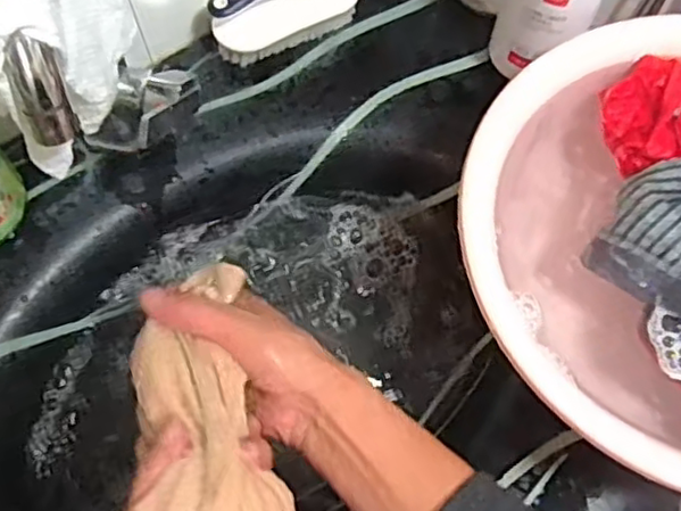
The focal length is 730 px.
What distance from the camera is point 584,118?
524 millimetres

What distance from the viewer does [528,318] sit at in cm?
44.5

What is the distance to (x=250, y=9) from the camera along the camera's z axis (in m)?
0.610

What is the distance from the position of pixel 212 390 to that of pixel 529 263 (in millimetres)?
245

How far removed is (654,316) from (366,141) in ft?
0.879

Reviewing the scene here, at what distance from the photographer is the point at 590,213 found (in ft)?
1.583

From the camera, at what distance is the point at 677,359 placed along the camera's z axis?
44.1 cm

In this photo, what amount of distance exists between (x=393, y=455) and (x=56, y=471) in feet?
0.932

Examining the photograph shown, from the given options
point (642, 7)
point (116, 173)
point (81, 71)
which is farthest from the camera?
point (642, 7)

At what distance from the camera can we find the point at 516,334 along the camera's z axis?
43.3 cm

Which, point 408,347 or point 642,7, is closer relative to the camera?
point 408,347

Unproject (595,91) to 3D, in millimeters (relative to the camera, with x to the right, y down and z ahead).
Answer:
(179, -116, 519)

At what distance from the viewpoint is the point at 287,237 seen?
2.006ft

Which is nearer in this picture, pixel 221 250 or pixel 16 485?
pixel 16 485

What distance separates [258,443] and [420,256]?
0.833ft

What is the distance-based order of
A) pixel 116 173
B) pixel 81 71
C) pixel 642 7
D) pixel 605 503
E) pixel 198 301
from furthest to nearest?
1. pixel 642 7
2. pixel 116 173
3. pixel 605 503
4. pixel 198 301
5. pixel 81 71

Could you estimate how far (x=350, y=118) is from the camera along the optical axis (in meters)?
0.615

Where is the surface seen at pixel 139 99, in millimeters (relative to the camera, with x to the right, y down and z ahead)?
(-149, -115, 529)

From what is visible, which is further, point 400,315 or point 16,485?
point 400,315

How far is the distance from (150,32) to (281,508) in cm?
39.3

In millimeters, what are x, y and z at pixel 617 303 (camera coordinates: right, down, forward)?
(189, 32, 511)

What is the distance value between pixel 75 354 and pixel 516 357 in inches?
13.40

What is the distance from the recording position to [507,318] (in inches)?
17.23
